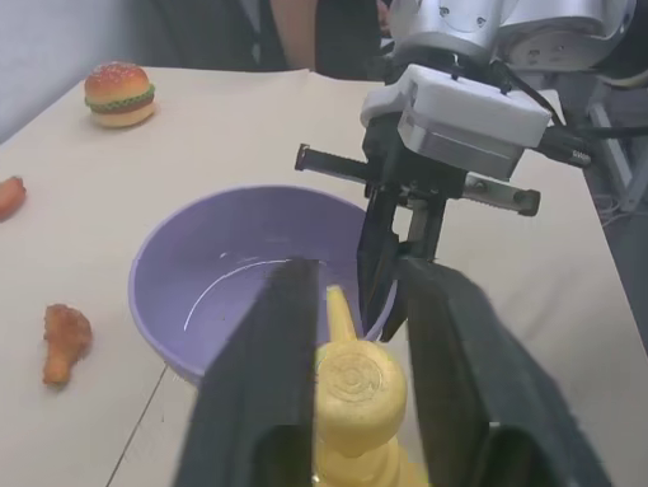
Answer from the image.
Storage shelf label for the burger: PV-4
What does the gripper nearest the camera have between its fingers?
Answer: It has a yellow object with a rounded cap and a pointed tip between its dark fingers.
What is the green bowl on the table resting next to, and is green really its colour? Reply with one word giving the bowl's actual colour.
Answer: Purple
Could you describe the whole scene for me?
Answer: A pale table holds a round bowl, a toy-like burger and what looks like a chicken drumstick, with another brownish-orange item at the left edge. A white and black robot gripper reaches down at the bowl's side, while dark gripper fingers in the foreground are around a yellow object. Part of a person is visible in the background.
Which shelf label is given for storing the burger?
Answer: The burger's shelf label is PV-4.
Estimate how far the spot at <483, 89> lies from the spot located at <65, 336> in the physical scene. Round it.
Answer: About 14 inches apart.
